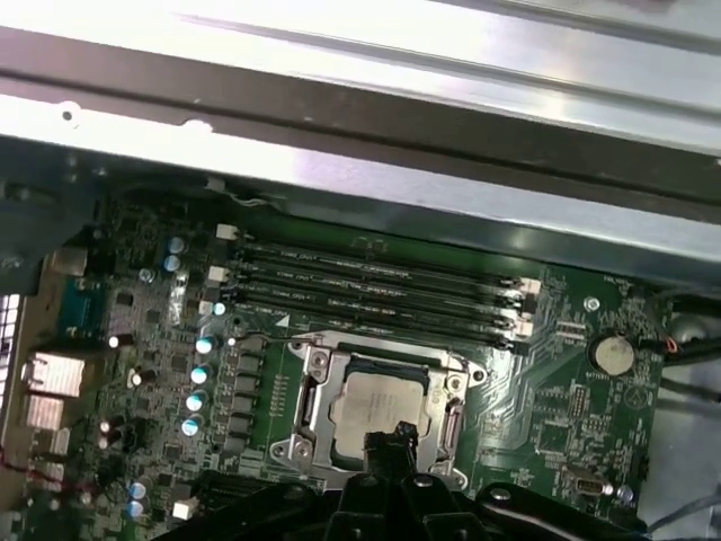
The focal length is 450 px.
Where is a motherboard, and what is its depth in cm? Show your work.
Location: (227, 357)
Opposite edges: (27, 366), (661, 366)
Span in pixels = 661 - 27 = 634 px
True span ≈ 31.0 cm
Depth = focal length · true span / span in pixels = 450 · 31.0 / 634 = 22.0 cm
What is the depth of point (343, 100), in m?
0.078
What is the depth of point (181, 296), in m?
0.228
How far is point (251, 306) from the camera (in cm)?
22.9
